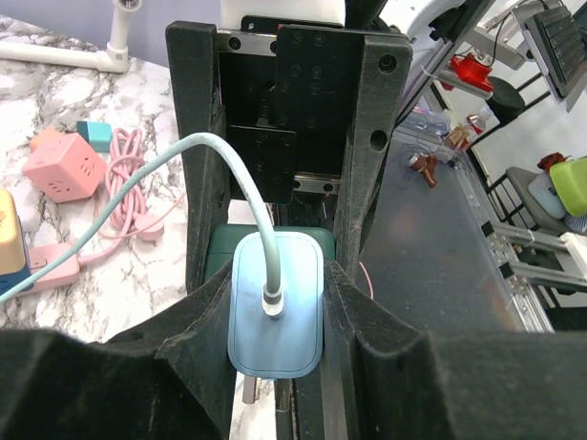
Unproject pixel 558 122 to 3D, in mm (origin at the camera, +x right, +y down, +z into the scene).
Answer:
(1689, -619, 2324)

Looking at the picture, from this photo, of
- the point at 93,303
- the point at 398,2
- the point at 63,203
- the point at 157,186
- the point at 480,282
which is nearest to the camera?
the point at 398,2

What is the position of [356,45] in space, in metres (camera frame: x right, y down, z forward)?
(0.029, -0.079, 0.168)

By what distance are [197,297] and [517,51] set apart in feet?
3.079

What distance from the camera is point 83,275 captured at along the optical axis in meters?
0.452

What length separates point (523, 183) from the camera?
2.035 m

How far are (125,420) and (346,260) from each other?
12.3 cm

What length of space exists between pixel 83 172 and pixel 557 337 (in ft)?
1.730

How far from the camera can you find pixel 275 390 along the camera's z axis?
451 mm

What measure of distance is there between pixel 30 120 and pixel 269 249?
608mm

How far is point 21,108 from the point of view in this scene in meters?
0.557

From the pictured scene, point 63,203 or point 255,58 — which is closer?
point 255,58

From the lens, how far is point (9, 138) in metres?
0.519

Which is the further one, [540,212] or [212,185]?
[540,212]

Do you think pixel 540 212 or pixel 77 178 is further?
pixel 540 212

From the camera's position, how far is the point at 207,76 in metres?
0.168

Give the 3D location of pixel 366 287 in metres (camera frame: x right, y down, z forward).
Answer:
(0.122, 0.113, 0.619)

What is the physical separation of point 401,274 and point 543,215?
65.41 inches

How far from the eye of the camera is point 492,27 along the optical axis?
2.564ft

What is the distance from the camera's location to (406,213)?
784 millimetres

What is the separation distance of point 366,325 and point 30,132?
0.623 m

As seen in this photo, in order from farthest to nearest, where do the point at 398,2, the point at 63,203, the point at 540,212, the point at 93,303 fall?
the point at 540,212 → the point at 63,203 → the point at 93,303 → the point at 398,2

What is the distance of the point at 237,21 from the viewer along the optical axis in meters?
0.179
